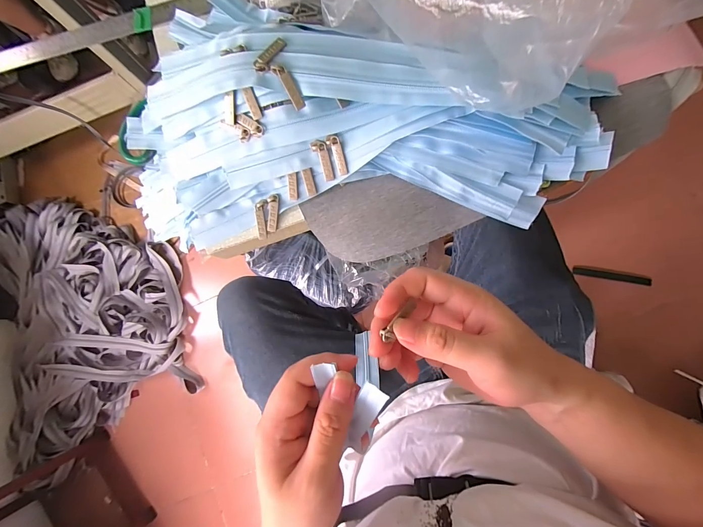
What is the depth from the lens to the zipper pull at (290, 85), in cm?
27.2
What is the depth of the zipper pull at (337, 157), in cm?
29.7
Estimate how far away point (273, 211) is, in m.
0.318
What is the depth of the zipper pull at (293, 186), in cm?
31.3
